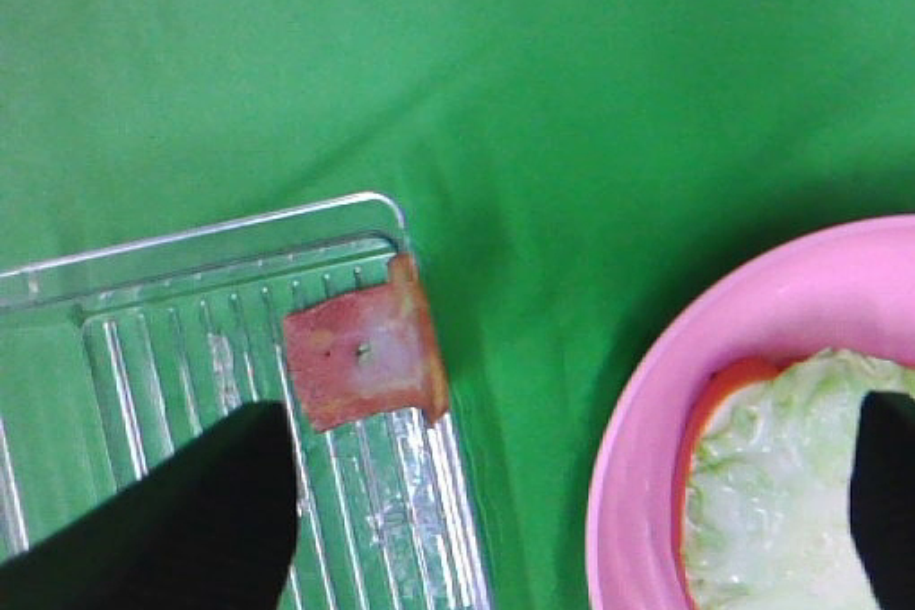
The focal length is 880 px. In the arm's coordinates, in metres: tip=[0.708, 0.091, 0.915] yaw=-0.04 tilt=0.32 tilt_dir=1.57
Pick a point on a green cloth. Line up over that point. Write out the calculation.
Green cloth: at (623, 63)
Where the gripper would land: (564, 293)
Error right in the image ≈ 0.019 m
Error up in the image ≈ 0.080 m
Image right, in the arm's axes = (cos(yaw), sin(yaw)) = (cos(-0.04), sin(-0.04)) = (0.999, -0.040)
Image up, in the arm's axes = (-sin(yaw), cos(yaw)) = (0.040, 0.999)
Move = error right × image right + error up × image up = 0.019 × (0.999, -0.040) + 0.080 × (0.040, 0.999) = (0.022, 0.079) m
New position = tip + move = (0.708, 0.091) + (0.022, 0.079) = (0.730, 0.170) m
Distance to move = √(0.022² + 0.079²) = 0.082 m
Lined up to begin with (within 0.02 m)? 0.082 ≥ 0.02, so no
